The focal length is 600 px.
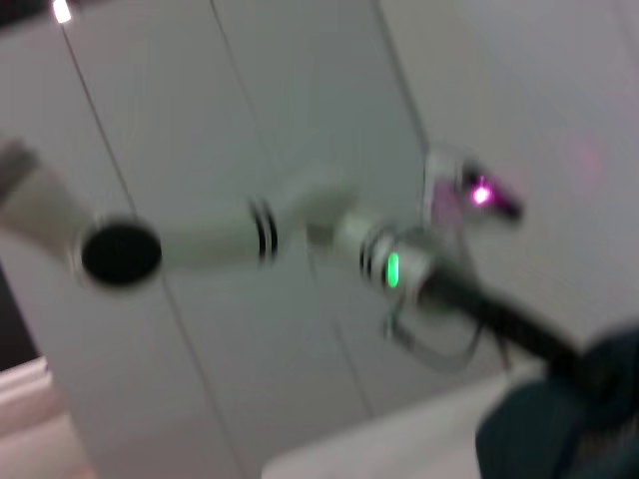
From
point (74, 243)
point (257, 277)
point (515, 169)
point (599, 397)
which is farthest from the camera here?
point (257, 277)

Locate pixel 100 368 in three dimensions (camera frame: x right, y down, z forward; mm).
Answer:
(-538, 303, 1452)

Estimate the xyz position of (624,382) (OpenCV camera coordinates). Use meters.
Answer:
(0.170, 0.080, 0.348)

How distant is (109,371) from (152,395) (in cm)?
11.7

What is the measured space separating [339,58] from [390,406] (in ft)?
2.694

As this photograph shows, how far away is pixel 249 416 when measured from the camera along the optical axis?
143.4 cm

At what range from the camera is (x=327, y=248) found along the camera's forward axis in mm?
558

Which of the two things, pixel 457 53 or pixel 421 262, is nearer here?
pixel 421 262

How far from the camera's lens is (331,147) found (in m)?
1.414

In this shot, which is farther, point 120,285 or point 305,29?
point 305,29

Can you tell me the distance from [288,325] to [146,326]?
33.5 cm

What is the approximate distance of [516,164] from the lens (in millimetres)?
1015

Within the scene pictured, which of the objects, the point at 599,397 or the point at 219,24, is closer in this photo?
the point at 599,397

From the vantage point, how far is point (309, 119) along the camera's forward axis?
1416 millimetres

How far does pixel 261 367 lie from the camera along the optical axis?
142.2 cm

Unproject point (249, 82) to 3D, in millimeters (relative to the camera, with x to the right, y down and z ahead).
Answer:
(-180, -373, 1418)

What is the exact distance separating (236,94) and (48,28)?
0.465 meters

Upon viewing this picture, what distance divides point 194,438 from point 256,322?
317 millimetres

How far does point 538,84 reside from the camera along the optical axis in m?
0.880

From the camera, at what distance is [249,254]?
0.526 m

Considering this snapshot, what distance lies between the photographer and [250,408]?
1.432 meters

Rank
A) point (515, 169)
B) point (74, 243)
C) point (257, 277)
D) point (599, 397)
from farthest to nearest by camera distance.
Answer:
point (257, 277) > point (515, 169) > point (74, 243) > point (599, 397)

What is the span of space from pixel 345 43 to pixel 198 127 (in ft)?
1.302
